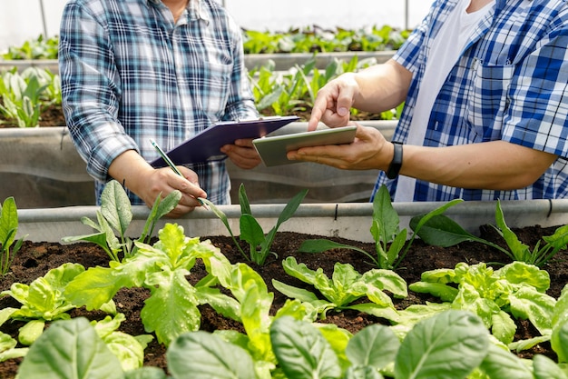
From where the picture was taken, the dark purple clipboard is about 1.71m away.
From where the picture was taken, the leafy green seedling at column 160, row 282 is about 1.24m away.
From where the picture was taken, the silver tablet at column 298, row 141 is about 1.52m away.
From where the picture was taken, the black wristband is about 1.65m away.
